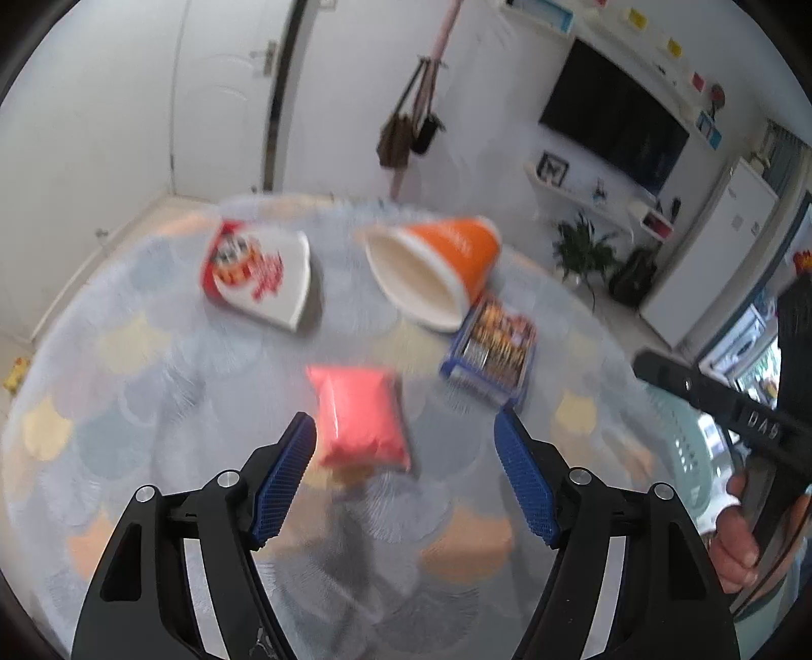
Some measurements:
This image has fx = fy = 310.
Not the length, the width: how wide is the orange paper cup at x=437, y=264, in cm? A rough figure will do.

About 9 centimeters.

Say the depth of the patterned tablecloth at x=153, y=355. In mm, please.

It's roughly 146 millimeters from the lens.

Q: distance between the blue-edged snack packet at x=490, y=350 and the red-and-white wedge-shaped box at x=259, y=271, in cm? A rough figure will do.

Estimated: 16 centimeters.

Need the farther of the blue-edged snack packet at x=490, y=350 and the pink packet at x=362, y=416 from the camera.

The blue-edged snack packet is further away.

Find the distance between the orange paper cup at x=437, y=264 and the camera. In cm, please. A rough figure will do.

20 centimeters from the camera.

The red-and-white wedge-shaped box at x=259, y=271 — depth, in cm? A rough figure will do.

It's roughly 17 centimeters from the lens.

